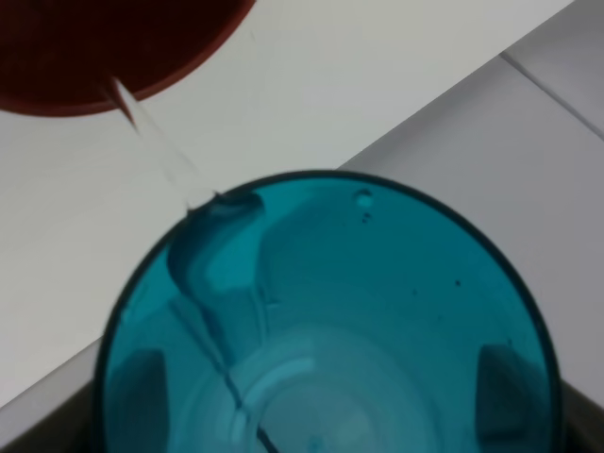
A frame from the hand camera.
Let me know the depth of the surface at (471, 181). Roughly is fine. Around 19in.
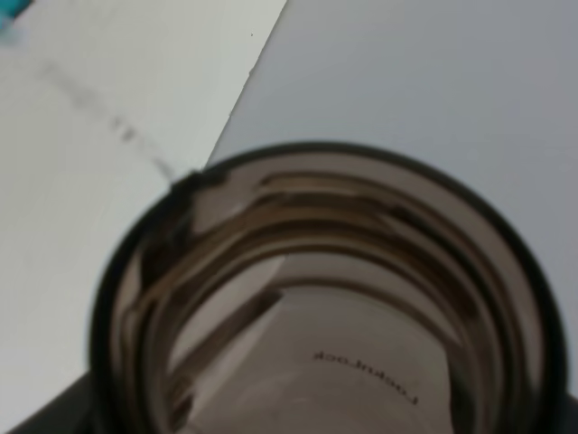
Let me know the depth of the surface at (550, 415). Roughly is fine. Around 3in.
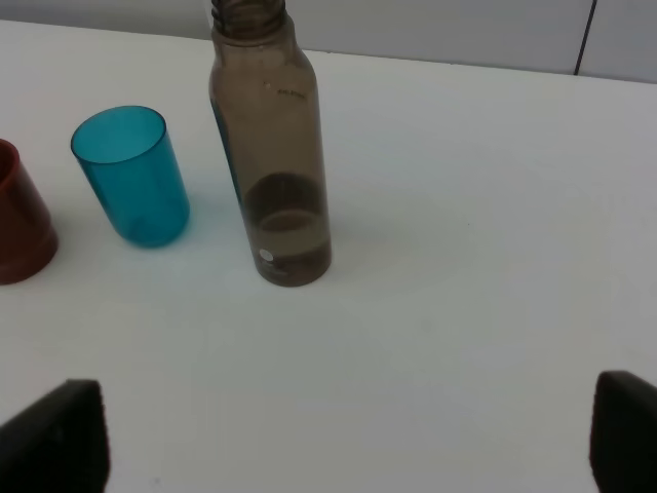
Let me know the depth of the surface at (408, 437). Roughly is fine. Around 16in.
